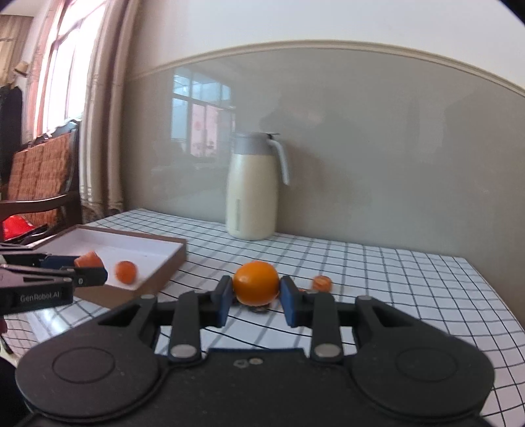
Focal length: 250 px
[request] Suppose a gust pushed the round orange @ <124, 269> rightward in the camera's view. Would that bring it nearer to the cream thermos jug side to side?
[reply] yes
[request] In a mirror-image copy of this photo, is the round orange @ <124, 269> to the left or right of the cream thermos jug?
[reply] right
